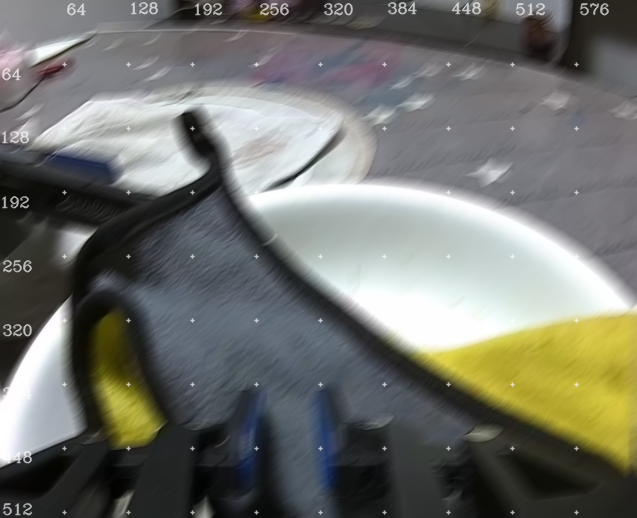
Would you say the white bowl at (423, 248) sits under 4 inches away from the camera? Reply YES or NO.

NO.

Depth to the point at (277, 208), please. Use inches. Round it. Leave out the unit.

9

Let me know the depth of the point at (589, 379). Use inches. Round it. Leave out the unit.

6

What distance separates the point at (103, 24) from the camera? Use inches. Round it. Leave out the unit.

84

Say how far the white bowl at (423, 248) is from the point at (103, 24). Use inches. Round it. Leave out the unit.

99

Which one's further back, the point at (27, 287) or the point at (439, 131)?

point at (439, 131)

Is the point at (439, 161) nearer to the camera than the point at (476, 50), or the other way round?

point at (439, 161)

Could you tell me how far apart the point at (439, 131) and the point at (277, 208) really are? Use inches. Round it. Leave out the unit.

7

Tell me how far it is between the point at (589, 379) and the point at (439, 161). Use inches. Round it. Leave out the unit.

8

